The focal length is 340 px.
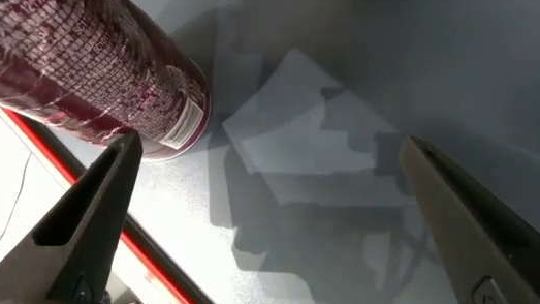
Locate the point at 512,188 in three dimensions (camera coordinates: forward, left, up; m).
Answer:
(0.202, -0.138, -0.021)

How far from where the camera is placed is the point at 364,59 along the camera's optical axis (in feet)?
0.702

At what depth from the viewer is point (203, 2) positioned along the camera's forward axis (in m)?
0.218

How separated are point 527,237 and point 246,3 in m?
0.193

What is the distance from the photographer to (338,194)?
8.00 inches

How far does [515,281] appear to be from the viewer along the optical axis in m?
0.075

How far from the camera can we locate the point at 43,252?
72 millimetres

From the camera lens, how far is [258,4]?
219mm

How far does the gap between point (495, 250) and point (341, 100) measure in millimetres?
141

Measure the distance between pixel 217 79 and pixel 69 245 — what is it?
153 millimetres

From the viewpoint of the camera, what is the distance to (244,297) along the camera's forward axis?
0.194 m

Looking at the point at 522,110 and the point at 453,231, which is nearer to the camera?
the point at 453,231

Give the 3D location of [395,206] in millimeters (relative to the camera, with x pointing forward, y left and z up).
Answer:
(203, -73, -32)

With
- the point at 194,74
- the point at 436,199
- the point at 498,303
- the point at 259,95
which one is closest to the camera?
the point at 498,303

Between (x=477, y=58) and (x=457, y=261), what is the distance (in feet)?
0.538

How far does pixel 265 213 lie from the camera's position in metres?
0.200

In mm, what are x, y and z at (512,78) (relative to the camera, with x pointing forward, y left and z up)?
(211, -144, 44)

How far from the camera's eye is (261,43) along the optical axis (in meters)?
0.216

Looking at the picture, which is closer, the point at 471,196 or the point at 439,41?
the point at 471,196

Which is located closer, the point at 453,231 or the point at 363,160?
the point at 453,231

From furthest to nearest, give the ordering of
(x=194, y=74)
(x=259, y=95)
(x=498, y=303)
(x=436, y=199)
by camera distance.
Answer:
1. (x=259, y=95)
2. (x=194, y=74)
3. (x=436, y=199)
4. (x=498, y=303)

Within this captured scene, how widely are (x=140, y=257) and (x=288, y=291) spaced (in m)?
0.090

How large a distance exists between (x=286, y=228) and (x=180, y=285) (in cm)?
7.1
